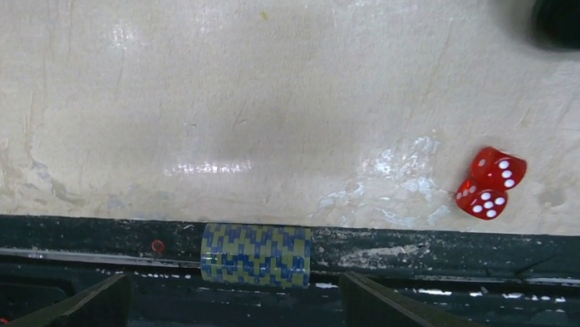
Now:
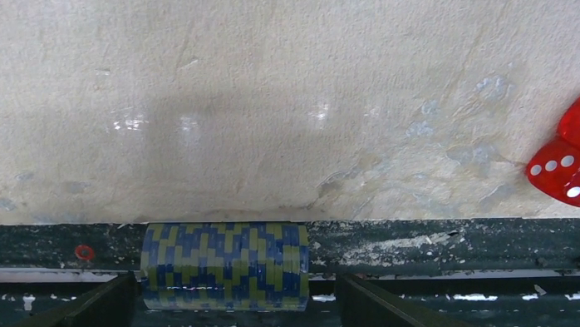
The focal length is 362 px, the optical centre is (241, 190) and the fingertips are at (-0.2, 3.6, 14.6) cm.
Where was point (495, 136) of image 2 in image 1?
[431, 173]
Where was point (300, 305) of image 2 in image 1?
[304, 281]
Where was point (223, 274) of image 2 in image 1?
[254, 255]
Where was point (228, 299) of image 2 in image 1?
[256, 272]
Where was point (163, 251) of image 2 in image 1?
[216, 239]
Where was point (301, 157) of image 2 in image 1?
[307, 182]
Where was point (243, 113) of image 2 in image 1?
[272, 153]
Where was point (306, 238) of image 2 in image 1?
[310, 237]
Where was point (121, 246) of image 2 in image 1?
[184, 242]
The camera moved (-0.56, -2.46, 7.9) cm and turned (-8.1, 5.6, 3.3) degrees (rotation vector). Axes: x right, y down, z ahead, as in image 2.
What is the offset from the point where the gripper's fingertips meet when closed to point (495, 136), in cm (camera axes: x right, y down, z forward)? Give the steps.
In image 1: (431, 173)
Lens distortion: small
Corrected for the turn = (431, 173) rotated by (8.1, -5.6, -3.3) degrees = (388, 113)
Shift in x = 388 - 495 = -107 px
Pixels from centre = 388 - 241 = 147 px
Depth = (focal length · move right - pixels from centre · move ahead) / shift = (362 · (-0.56) - 147 · 7.9) / (-107) = (-202.72 - 1161.3) / (-107) = -1364.02 / (-107) = 12.7 cm
Right of the camera = (x - centre x) · depth / focal length = (495 - 241) · 12.7 / 362 = 8.9 cm
Down from the camera = (y - centre y) · depth / focal length = (136 - 190) · 12.7 / 362 = -1.9 cm
Offset = (right, down, depth) - fingertips = (8.9, -1.9, 12.7) - (-0.2, 3.6, 14.6) = (9.1, -5.5, -1.9) cm
Between the fingers? no
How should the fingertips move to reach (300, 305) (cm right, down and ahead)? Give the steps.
In image 1: (304, 281)
Lens distortion: small
Corrected for the turn = (304, 281) rotated by (8.1, -5.6, -3.3) degrees = (270, 225)
Shift in y = 225 - 305 = -80 px
Pixels from centre = 225 - 190 = 35 px
Depth = (focal length · move down - pixels from centre · move ahead) / shift = (362 · (-2.46) - 35 · 7.9) / (-80) = (-890.52 - 276.5) / (-80) = -1167.02 / (-80) = 14.6 cm
Right of the camera = (x - centre x) · depth / focal length = (300 - 241) · 14.6 / 362 = 2.4 cm
Down from the camera = (y - centre y) · depth / focal length = (305 - 190) · 14.6 / 362 = 4.6 cm
Offset = (right, down, depth) - fingertips = (2.4, 4.6, 14.6) - (-0.2, 3.6, 14.6) = (2.6, 1.0, 0.0) cm
Between the fingers? maybe
